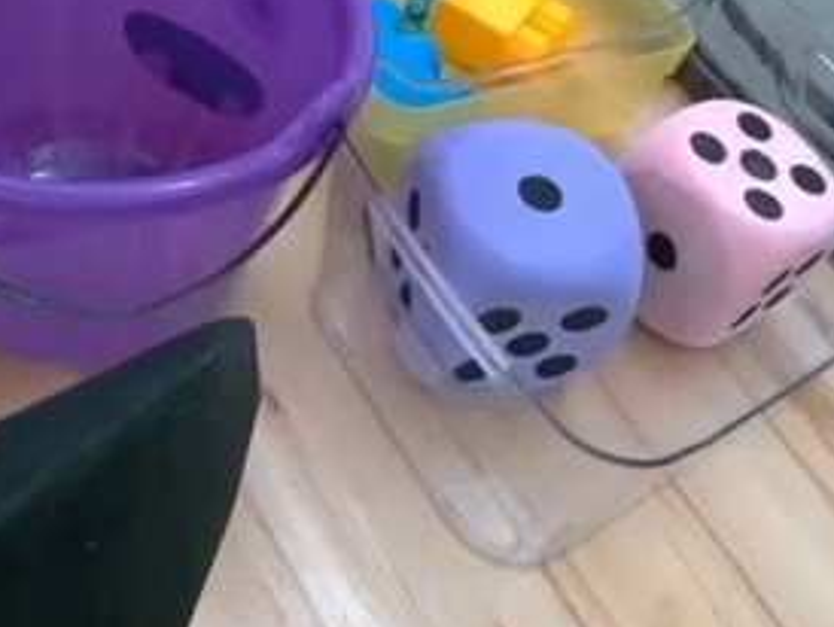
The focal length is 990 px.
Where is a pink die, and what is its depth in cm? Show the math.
Location: (738, 193)
Opposite edges: (649, 134), (777, 300)
Apparent size = sqrt((777 - 649)**2 + (300 - 134)**2) = 210 px
Real size ~ 8.8 cm
Distance from the camera = focal length * real size / apparent size = 990 * 8.8 / 210 = 41.5 cm
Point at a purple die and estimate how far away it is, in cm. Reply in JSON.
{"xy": [512, 199], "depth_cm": 35.2}
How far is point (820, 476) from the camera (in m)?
0.425
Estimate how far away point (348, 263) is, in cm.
40.4
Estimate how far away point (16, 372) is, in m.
0.339
